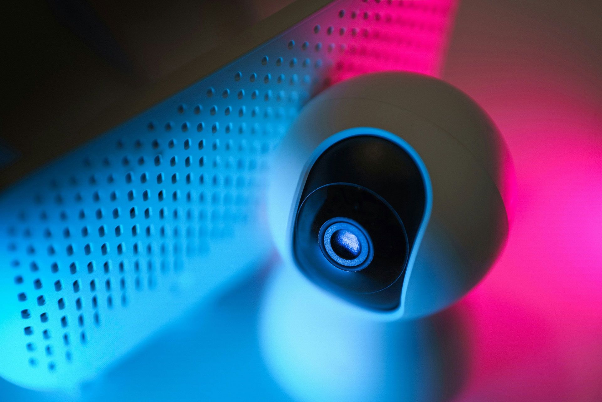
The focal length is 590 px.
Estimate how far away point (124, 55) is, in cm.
22.0
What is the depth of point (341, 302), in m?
0.198
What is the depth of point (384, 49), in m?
0.230
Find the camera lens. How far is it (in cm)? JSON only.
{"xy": [350, 239], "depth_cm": 18.4}
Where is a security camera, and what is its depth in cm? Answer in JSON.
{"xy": [391, 193], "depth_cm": 17.6}
